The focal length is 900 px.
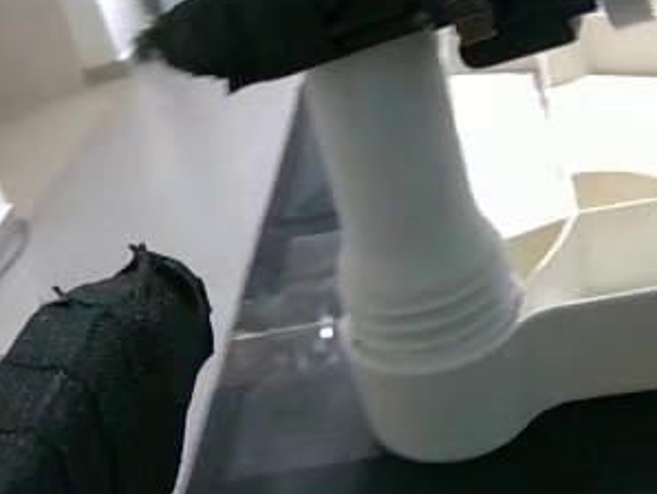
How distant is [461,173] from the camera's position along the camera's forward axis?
0.241 m

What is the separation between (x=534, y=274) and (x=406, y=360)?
4.7 cm

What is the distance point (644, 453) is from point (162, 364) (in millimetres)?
187

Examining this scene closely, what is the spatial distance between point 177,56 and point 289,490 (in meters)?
0.134

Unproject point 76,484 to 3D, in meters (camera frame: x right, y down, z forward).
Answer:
(-0.019, 0.018, 0.074)

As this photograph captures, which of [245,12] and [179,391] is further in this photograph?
[245,12]

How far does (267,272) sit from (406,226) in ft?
0.514

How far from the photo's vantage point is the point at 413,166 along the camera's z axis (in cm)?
22.8

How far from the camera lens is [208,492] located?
0.277m

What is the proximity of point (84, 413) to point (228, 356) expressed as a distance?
266 mm

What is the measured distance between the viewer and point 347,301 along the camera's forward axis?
0.265m

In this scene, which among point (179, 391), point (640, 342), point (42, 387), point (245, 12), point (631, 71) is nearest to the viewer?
point (42, 387)

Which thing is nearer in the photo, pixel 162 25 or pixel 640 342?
pixel 162 25

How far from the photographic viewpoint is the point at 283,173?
471mm

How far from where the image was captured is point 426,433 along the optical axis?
258mm

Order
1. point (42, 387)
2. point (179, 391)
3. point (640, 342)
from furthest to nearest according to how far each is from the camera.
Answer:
1. point (640, 342)
2. point (179, 391)
3. point (42, 387)

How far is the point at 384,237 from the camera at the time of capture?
0.791 feet

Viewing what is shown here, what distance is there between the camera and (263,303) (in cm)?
36.6

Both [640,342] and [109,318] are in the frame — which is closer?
[109,318]

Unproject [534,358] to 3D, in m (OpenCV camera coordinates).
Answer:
(0.060, 0.033, 0.260)

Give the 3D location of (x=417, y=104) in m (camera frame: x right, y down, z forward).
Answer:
(0.022, -0.035, 0.219)

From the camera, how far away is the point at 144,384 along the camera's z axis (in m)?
0.087

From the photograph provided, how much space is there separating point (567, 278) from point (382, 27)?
11.8 cm
